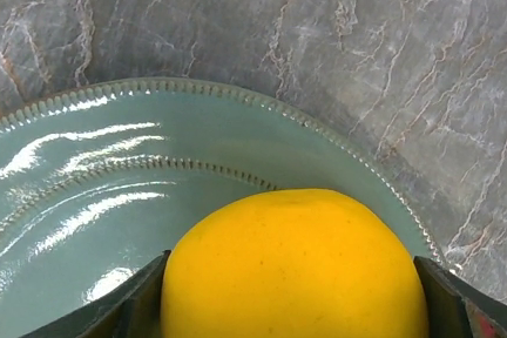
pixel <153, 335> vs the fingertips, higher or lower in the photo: Lower
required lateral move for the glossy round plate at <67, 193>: Left
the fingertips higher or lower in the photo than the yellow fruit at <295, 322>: Higher
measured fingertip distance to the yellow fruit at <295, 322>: 4.1 cm
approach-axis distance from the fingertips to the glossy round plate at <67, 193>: 2.8 cm
